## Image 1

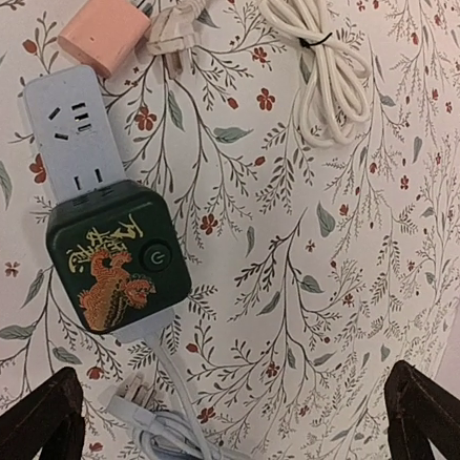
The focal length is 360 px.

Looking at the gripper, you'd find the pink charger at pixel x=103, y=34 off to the left in this shot.
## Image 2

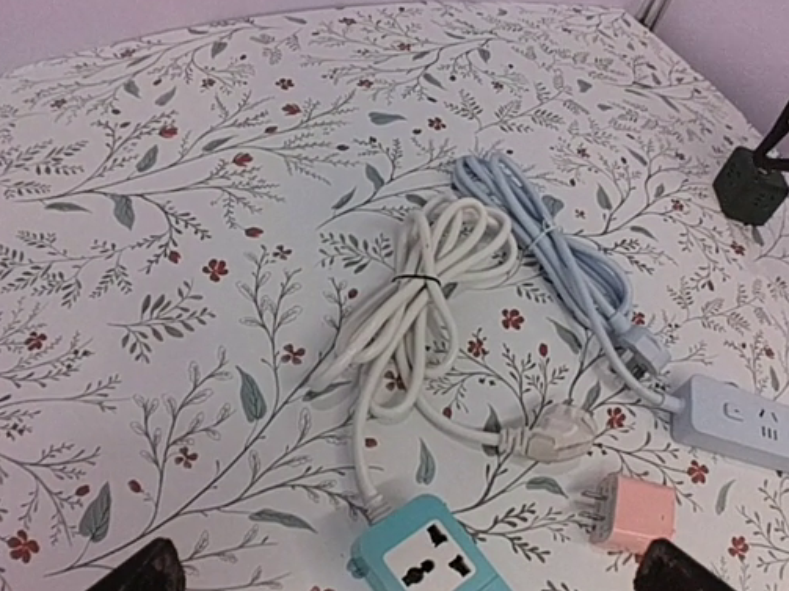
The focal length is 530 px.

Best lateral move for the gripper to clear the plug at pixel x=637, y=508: left.
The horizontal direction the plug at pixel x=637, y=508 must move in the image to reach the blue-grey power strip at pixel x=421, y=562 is left.
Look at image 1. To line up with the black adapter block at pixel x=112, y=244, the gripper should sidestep left.
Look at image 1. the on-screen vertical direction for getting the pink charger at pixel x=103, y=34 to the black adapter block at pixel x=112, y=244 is down
